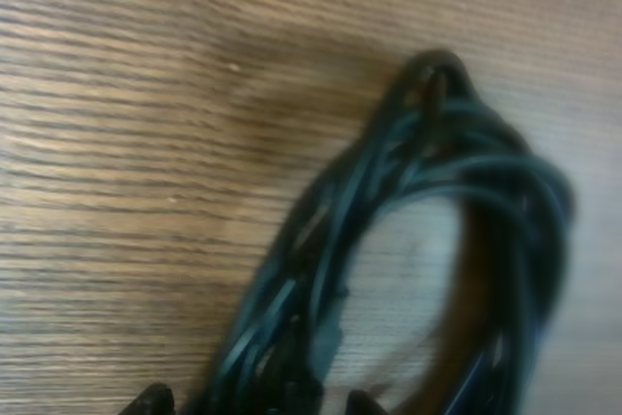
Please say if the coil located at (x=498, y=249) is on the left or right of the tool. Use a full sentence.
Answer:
The coil located at (x=498, y=249) lies to the gripper's right.
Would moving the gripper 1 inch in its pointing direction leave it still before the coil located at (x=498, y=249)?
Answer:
yes
